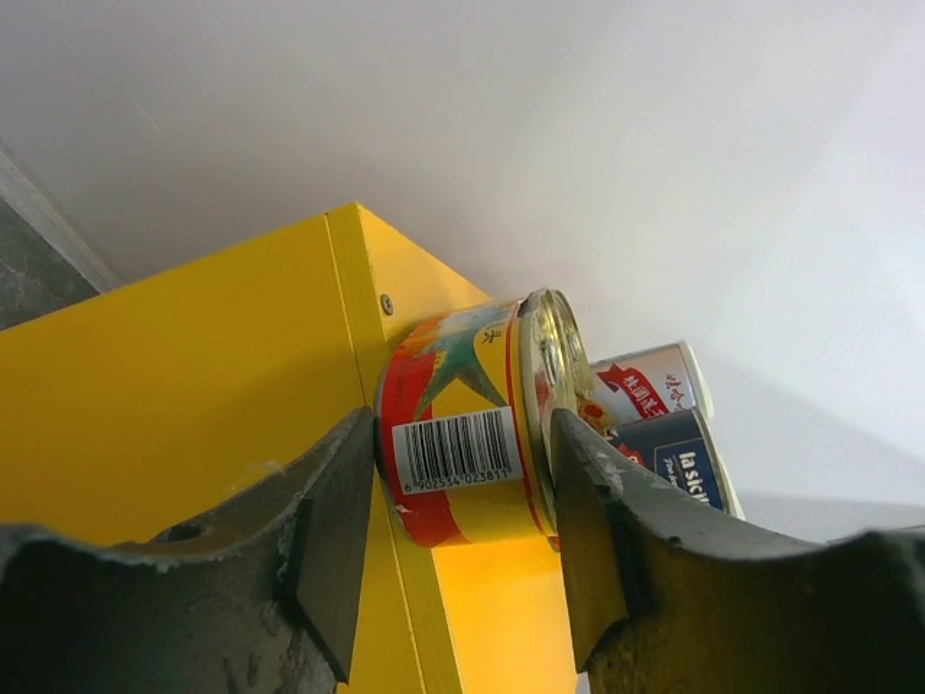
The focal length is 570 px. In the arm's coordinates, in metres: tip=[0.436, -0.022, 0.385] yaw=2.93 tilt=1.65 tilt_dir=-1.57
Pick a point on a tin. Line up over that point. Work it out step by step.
Tin: pixel (473, 386)
Spot straight below the gripper: (462, 418)
Offset right in the picture ≈ -0.006 m
Offset up in the picture ≈ 0.004 m
Picture right, in the arm's axes = (cos(yaw), sin(yaw)) = (cos(2.93), sin(2.93)) = (-0.978, 0.210)
Picture up, in the arm's axes = (-sin(yaw), cos(yaw)) = (-0.210, -0.978)
Move = offset right × picture right + offset up × picture up = -0.006 × (-0.978, 0.210) + 0.004 × (-0.210, -0.978) = (0.005, -0.005) m
Goal = tip + move = (0.436, -0.022) + (0.005, -0.005) = (0.441, -0.027) m
Distance to move = √(0.005² + (-0.005)²) = 0.007 m
Lined up to begin with (within 0.02 m)? 0.007 < 0.02, so yes
